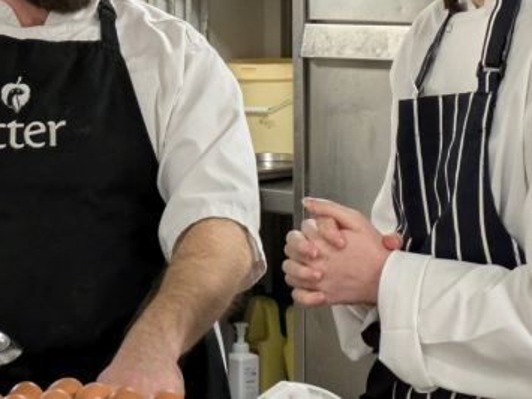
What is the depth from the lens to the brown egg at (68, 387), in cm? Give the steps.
Edges: (47, 388), (82, 388)
Actual size parallel to the image plane ~ 4.1 cm
Size in pixels = 82 - 47 = 35 px
Focal length ~ 1300 px
Distance from the camera = focal length * actual size / size in pixels = 1300 * 4.1 / 35 = 152.3 cm
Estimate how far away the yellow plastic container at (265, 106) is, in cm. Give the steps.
Edges: (260, 59), (260, 153)
Actual size parallel to the image plane ~ 30.4 cm
Size in pixels = 153 - 59 = 94 px
Distance from the camera = focal length * actual size / size in pixels = 1300 * 30.4 / 94 = 420.4 cm
